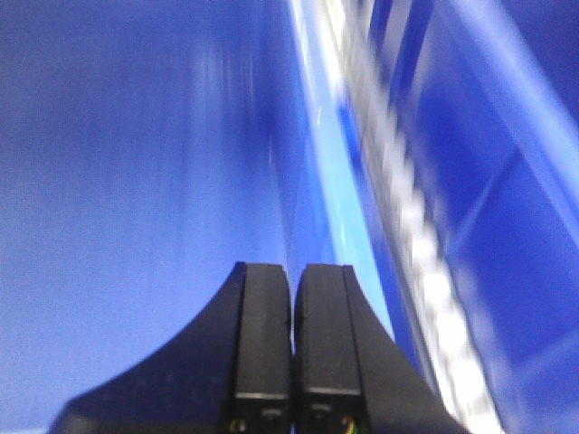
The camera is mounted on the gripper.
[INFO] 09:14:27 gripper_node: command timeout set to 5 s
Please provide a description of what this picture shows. The picture shows a pair of dark gripper fingers at the bottom edge in front of blurred blue surfaces, with a light, mottled strip running along the right side.
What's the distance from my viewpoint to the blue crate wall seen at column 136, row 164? ~41.4 centimetres
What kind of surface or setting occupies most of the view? Smooth blue surfaces fill most of the view, with a pale strip running between them.
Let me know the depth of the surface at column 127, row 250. ~35.9 centimetres
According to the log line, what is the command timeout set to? 5 s
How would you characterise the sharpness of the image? Blurry and soft overall.
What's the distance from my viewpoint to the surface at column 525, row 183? ~26.2 centimetres
